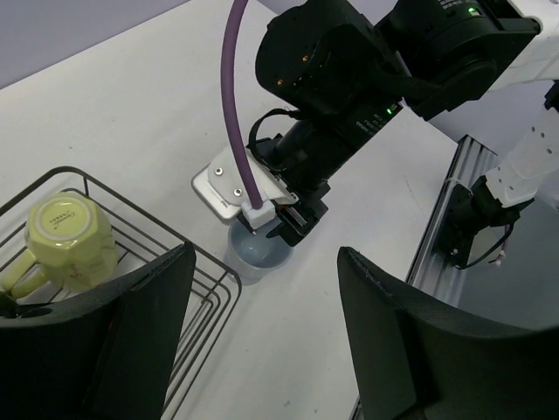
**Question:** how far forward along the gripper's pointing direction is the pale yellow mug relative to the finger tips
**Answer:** around 108 mm

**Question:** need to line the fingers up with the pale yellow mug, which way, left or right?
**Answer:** left

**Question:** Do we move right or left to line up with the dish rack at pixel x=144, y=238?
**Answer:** left

